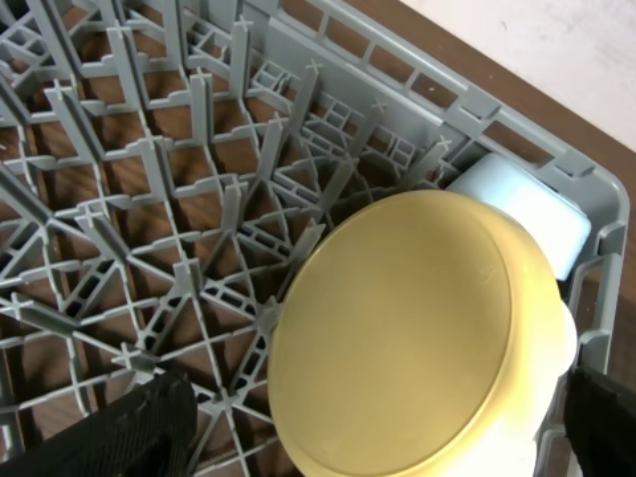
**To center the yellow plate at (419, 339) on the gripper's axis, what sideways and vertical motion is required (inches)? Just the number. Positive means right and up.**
0.8, -2.6

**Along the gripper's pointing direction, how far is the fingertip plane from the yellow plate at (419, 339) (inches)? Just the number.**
3.9

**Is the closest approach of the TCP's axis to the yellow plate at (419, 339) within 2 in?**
Nope

